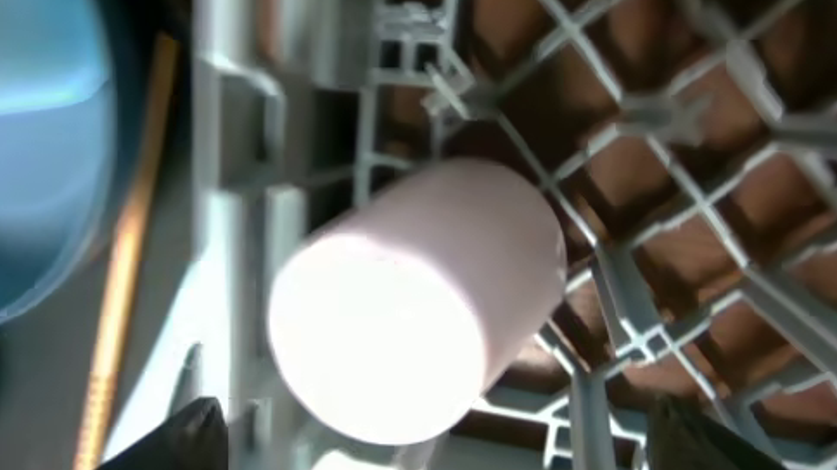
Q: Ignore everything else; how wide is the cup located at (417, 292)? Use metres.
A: about 0.053 m
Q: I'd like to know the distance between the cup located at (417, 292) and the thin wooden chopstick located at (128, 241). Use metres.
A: about 0.190 m
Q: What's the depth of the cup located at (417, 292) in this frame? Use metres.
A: about 0.127 m
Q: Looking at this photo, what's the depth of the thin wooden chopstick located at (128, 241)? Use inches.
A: about 10.1 in
